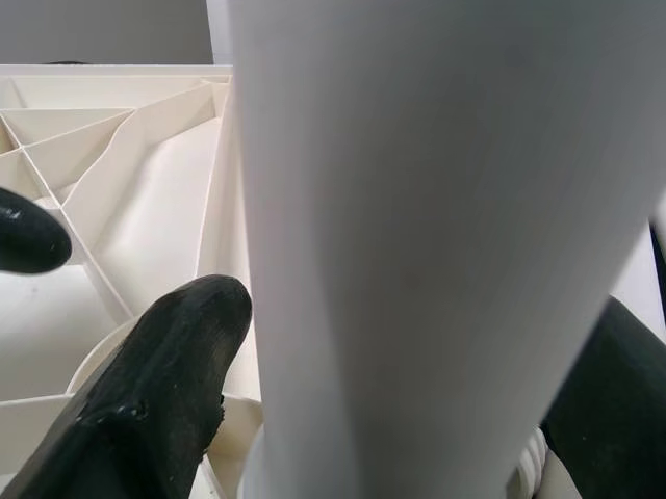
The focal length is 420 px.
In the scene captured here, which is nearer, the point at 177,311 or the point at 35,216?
the point at 177,311

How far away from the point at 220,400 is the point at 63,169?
0.24 meters

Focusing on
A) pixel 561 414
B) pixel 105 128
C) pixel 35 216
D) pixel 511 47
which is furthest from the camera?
pixel 105 128

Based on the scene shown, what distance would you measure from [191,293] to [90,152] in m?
0.28

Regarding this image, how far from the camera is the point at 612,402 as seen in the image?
63mm

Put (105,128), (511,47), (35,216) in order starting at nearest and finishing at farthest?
(511,47)
(35,216)
(105,128)

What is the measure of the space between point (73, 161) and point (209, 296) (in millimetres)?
264

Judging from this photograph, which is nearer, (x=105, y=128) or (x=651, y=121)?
(x=651, y=121)

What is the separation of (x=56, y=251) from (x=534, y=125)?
5.90 inches

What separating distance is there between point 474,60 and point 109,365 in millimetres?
63

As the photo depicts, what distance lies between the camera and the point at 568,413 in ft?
0.23

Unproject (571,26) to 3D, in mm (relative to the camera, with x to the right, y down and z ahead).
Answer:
(28, -25, 49)

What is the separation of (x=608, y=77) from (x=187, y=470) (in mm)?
92

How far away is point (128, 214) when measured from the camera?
0.833ft

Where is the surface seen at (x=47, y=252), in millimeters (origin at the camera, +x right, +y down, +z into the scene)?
(-94, 4, 140)

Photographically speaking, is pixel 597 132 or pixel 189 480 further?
pixel 189 480

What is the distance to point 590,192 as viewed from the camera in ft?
0.19

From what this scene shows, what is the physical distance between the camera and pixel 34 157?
263 millimetres

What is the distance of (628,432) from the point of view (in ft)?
0.20

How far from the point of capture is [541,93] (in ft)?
0.16

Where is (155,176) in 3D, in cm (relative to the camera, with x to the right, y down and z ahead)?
(-12.3, -4.5, 29.6)

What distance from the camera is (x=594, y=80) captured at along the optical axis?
0.169 feet

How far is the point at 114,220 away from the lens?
249mm
